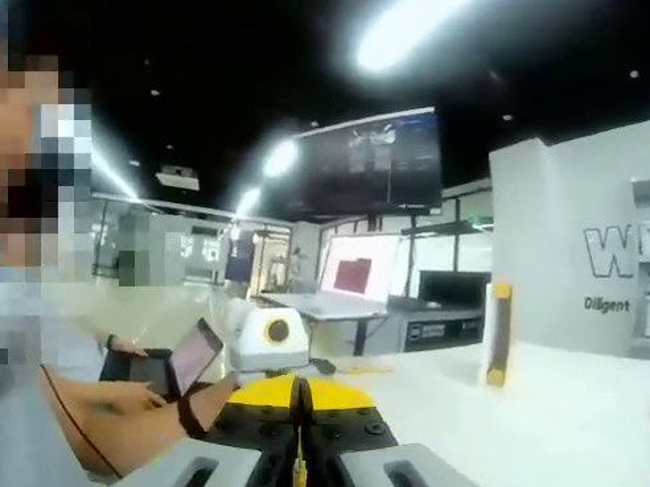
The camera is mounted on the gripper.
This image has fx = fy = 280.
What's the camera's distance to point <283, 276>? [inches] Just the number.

197.2

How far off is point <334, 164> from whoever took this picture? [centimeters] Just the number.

99.0

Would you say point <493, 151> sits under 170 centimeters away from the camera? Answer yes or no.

no

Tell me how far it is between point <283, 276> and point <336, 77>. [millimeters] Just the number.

3617

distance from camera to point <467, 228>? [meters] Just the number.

3.741

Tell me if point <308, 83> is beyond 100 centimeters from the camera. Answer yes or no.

yes

